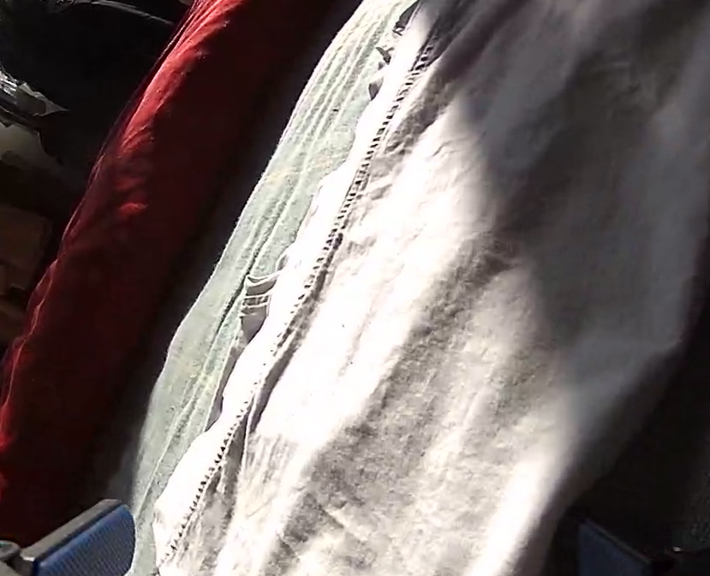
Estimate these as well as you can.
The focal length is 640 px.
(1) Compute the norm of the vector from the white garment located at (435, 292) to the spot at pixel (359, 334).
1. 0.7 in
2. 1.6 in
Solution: 2
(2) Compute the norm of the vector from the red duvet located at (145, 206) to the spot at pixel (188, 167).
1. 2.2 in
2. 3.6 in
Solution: 1
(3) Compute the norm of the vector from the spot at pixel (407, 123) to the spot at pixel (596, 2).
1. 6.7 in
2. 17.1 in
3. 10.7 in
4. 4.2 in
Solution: 4
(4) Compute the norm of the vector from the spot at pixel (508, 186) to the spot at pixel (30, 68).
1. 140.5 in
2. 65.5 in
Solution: 2
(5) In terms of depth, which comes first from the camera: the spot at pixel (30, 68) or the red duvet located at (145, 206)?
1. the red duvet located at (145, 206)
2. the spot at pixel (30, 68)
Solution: 1
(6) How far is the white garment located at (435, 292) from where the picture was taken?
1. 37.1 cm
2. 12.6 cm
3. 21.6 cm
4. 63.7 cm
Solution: 3
